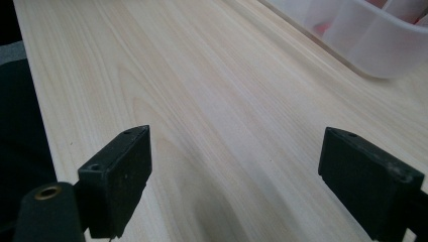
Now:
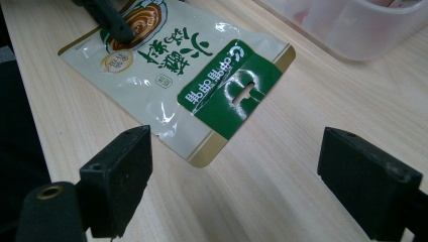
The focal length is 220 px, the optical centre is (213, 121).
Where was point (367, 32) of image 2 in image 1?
[395, 50]
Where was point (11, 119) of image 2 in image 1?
[22, 123]
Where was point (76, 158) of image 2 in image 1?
hidden
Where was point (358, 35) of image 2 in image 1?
[385, 53]
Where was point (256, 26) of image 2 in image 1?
[274, 37]
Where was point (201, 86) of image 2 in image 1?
moved
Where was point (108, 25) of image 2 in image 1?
moved
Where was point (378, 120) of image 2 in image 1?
[402, 143]
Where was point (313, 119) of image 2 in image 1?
hidden
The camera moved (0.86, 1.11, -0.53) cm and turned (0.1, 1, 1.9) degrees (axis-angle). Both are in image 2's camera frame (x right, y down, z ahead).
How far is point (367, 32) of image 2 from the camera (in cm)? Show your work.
Match in image 1: (395, 50)
Lens distortion: small
With the camera's turn undone = (395, 50) rotated by (-0.1, -1, -1.9) degrees = (386, 46)
Disparity in x = 386 - 367 = 19 px
Pixels from centre = 386 - 213 = 173 px
Depth = (focal length * move right - pixels from centre * move ahead) / disparity = (220 * 0.86 - 173 * (-0.53)) / 19 = (189.2 - (-91.69)) / 19 = 280.89 / 19 = 14.8 cm
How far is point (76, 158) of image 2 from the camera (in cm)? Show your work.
Match in image 1: hidden, so can't triangulate
Depth by eye ≈ 14.9 cm
